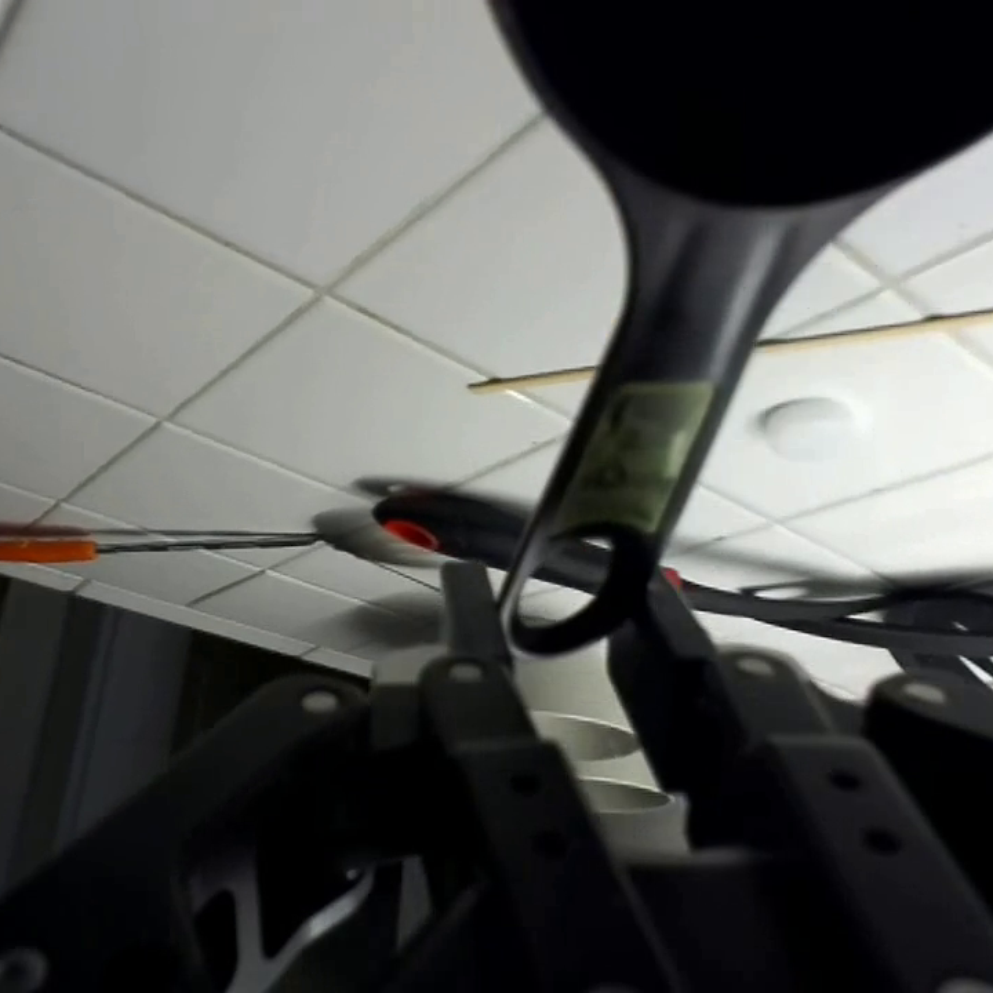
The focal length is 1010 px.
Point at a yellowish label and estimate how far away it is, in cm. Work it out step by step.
Pixel: (640, 443)
Edge pixels: (591, 436), (681, 473)
Size in pixels = sqrt((681 - 591)^2 + (473 - 436)^2) = 97 px
True size ≈ 1.3 cm
Distance = focal length * true size / size in pixels = 1010 * 1.3 / 97 = 13.5 cm
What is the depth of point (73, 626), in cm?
181.6
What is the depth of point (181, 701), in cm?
168.6
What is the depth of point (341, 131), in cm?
24.6
